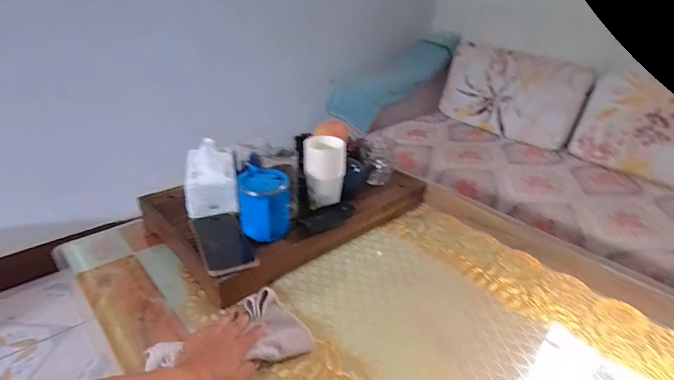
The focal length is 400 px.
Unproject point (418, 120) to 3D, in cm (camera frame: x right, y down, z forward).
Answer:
(34.9, -29.7, 170.2)

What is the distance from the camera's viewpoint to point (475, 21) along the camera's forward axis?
170.4 centimetres

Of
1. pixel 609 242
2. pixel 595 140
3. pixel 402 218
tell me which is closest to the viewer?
pixel 402 218

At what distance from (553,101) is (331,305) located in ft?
4.321

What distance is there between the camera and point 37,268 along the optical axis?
49.34 inches

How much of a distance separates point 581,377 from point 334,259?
418 millimetres

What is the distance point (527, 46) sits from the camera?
5.560ft

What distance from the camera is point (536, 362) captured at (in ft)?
1.856

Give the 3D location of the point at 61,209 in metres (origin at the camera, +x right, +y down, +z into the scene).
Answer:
(-0.803, 0.057, 1.163)

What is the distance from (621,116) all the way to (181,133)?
1.431m

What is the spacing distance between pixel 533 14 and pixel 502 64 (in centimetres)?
23.0

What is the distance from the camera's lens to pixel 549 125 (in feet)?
5.062

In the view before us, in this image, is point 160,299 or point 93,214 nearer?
point 160,299

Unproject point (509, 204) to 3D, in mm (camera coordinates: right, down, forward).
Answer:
(513, 44, 1188)

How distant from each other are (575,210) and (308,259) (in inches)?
33.80

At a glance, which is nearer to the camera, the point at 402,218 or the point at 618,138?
the point at 402,218

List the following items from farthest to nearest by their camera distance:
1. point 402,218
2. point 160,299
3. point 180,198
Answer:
point 402,218, point 180,198, point 160,299

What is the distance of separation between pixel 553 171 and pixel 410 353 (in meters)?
1.078

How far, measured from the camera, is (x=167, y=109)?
102.5cm

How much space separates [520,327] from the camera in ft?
2.053

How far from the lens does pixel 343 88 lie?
159.2 cm

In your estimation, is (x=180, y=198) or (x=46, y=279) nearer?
(x=180, y=198)

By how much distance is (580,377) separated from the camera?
1.779ft
